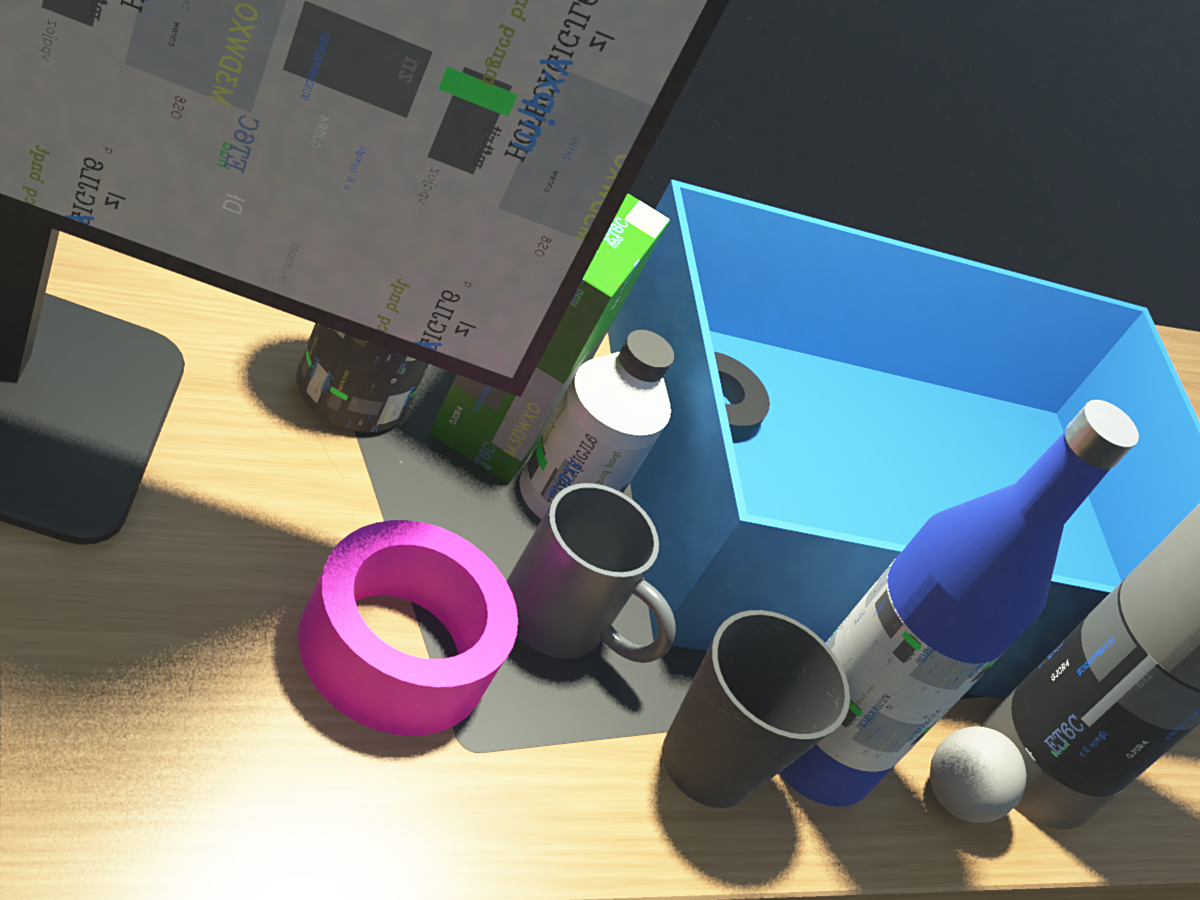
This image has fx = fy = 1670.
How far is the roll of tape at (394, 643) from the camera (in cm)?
94.2
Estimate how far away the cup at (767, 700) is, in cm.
94.2
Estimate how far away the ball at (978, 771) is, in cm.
96.7
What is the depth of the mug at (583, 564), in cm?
98.1
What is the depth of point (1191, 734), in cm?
115.4
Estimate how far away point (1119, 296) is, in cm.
319.4
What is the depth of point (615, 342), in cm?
117.5
